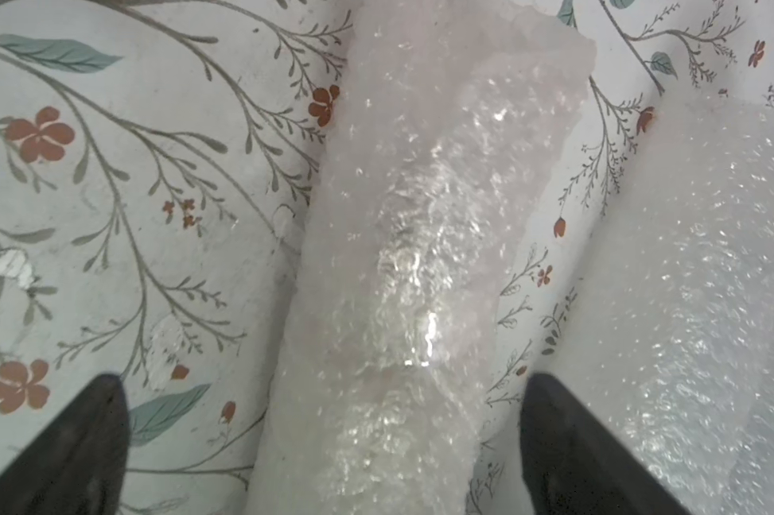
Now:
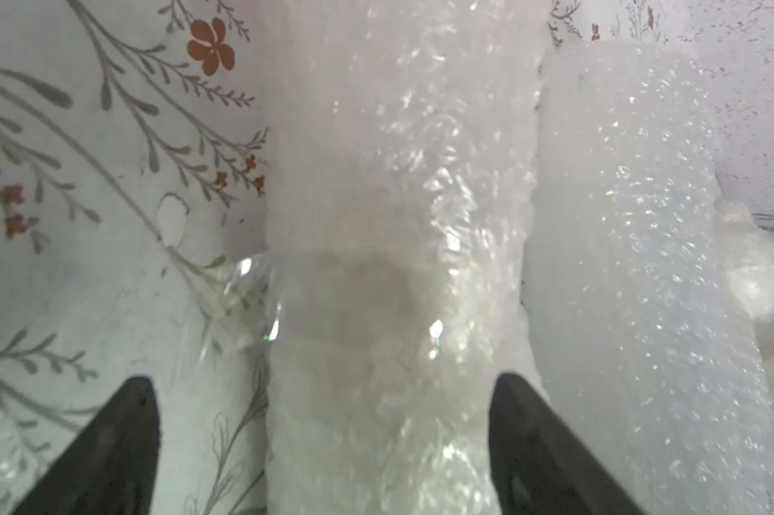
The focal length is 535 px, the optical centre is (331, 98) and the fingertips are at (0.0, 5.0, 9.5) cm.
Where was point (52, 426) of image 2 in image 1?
[199, 327]
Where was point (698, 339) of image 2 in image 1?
[717, 386]
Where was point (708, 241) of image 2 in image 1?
[767, 309]
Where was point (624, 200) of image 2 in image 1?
[690, 254]
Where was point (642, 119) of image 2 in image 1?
[737, 186]
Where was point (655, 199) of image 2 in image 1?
[721, 262]
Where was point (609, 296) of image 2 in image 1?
[646, 327]
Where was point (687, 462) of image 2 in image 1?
[665, 470]
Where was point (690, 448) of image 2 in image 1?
[672, 461]
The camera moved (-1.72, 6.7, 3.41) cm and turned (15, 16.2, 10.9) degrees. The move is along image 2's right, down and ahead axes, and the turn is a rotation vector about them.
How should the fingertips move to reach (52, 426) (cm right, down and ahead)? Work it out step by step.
In image 1: (199, 327)
Lens distortion: small
Without the rotation = (199, 327) rotated by (-15, -16.2, -10.9) degrees = (57, 610)
Shift in y = 610 - 426 = 184 px
Pixels from centre = 610 - 98 = 512 px
Depth = (focal length × move down - pixels from centre × move ahead) / shift = (535 × 6.7 - 512 × 3.41) / 184 = (3584.5 - 1745.92) / 184 = 1838.58 / 184 = 10.0 cm
Right of the camera ≈ -5.2 cm
Down from the camera ≈ 5.7 cm
Offset = (right, down, depth) - fingertips = (-5.2, 5.7, 10.0) - (0.0, 5.0, 9.5) = (-5.2, 0.7, 0.5) cm
Between the fingers? no
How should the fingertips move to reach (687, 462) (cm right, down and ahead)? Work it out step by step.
In image 1: (665, 470)
Lens distortion: small, but non-square pixels can throw off triangulation
Estimated depth ≈ 19.7 cm
Right of the camera ≈ 13.2 cm
Down from the camera ≈ 12.6 cm
Offset = (right, down, depth) - fingertips = (13.2, 12.6, 19.7) - (0.0, 5.0, 9.5) = (13.2, 7.6, 10.2) cm
Between the fingers? no
